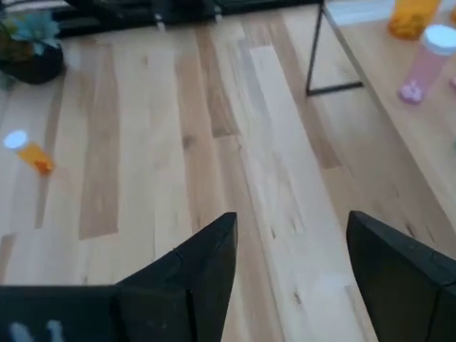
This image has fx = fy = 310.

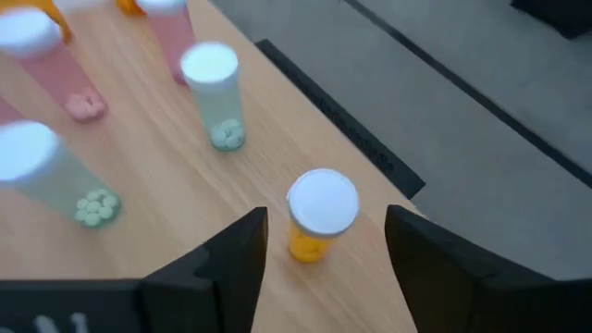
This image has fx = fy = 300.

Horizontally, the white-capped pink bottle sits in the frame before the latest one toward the right.
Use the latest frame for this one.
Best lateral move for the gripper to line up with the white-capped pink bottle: left.
